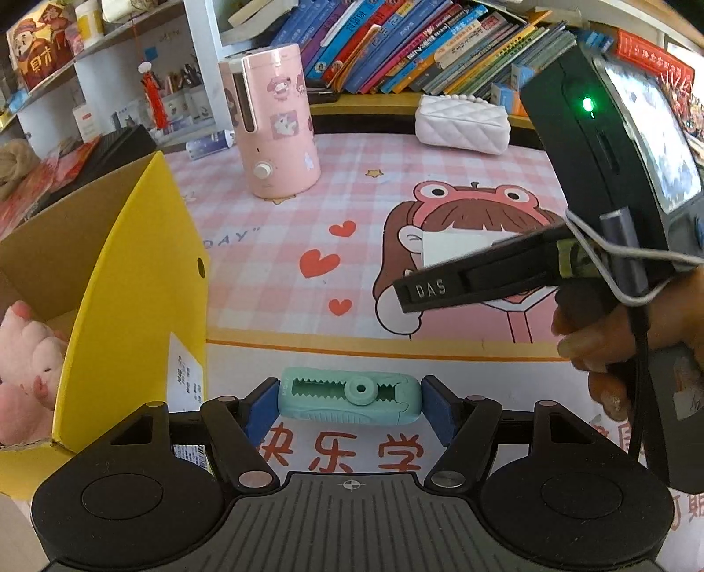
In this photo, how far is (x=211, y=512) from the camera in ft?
0.156

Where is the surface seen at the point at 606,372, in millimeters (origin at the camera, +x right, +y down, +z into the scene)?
(113, 31, 113)

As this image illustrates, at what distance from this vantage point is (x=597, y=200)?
0.088 metres

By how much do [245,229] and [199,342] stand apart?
140 millimetres

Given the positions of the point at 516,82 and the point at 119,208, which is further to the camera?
the point at 516,82

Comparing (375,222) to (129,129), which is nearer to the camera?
(375,222)

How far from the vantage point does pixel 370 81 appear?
1.473 feet

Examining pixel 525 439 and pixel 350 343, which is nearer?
pixel 525 439

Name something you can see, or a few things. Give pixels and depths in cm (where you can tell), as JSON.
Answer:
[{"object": "mint-green toothed plastic case", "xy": [350, 396], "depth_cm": 12.7}, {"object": "pink plush toy", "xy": [27, 352]}, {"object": "open yellow cardboard box", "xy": [132, 282], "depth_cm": 13.5}, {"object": "charger", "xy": [458, 247]}]

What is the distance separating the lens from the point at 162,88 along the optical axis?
0.558 metres

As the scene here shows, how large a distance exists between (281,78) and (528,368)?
31.0 cm

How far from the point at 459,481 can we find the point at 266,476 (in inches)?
1.59

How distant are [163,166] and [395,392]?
0.216m

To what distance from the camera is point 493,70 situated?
38.5cm

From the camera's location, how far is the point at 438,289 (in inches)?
6.14

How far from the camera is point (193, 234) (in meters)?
0.242

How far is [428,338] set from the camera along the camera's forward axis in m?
0.212

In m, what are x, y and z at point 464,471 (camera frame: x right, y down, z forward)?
(0.024, 0.036, 0.062)
